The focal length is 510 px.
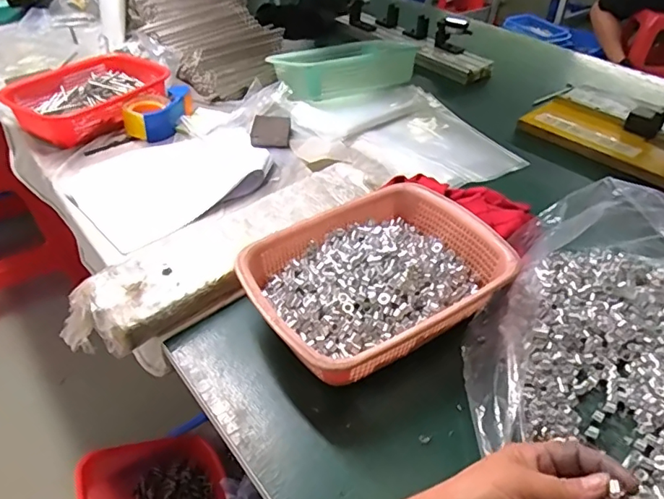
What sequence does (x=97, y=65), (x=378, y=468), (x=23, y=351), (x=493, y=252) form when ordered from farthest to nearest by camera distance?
(x=23, y=351) → (x=97, y=65) → (x=493, y=252) → (x=378, y=468)

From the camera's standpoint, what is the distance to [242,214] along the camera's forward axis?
70.9 centimetres

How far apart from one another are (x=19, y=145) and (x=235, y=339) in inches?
27.26

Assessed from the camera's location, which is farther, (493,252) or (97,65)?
(97,65)

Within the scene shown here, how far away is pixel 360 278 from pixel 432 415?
6.58 inches

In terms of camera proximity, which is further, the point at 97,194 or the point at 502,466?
the point at 97,194

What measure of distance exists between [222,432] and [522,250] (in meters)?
0.418

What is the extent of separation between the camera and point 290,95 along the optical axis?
1010mm

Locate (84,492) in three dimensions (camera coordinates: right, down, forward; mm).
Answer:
(-487, 478, 1004)

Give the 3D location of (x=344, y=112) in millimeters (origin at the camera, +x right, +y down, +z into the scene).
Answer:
(24, -273, 1016)

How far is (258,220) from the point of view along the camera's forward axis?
0.703m

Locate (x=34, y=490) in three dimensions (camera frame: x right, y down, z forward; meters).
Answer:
(-0.807, 0.653, 1.380)

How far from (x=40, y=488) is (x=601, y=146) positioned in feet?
5.211

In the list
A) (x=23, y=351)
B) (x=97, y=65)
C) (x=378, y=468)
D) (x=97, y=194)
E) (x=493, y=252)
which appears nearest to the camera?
(x=378, y=468)

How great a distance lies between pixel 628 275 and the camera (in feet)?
2.065

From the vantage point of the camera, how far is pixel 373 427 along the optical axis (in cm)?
51.3

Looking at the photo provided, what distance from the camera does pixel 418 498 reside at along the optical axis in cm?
37.7

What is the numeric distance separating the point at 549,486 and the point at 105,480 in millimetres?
979

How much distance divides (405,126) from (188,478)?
87.6 cm

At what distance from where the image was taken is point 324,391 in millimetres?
539

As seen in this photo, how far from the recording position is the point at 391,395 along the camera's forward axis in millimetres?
538

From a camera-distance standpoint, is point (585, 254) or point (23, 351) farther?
point (23, 351)

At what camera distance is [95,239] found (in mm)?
834
